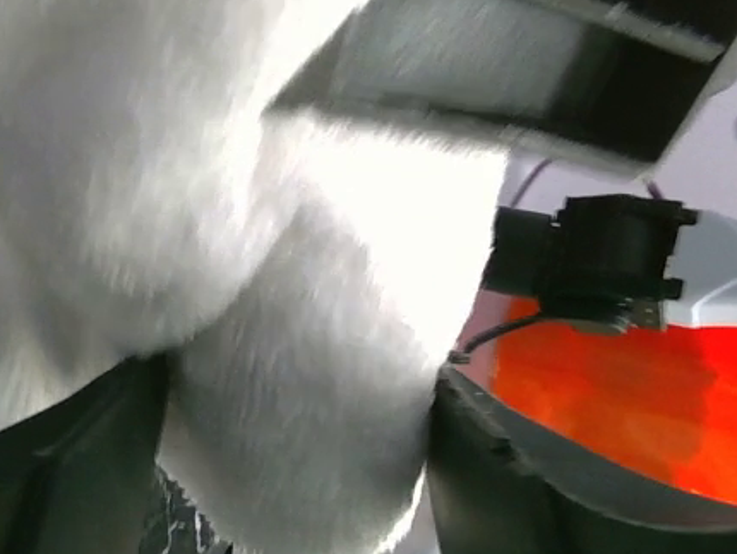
| end effector to the white terry-cloth towel located at (151, 12) axial | 0.9 cm. |
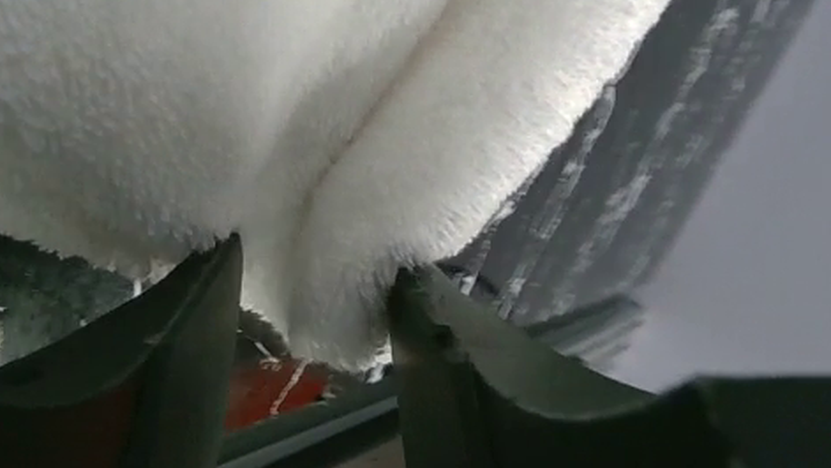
| end effector to the white terry-cloth towel located at (124, 4) axial | 1.1 cm. |
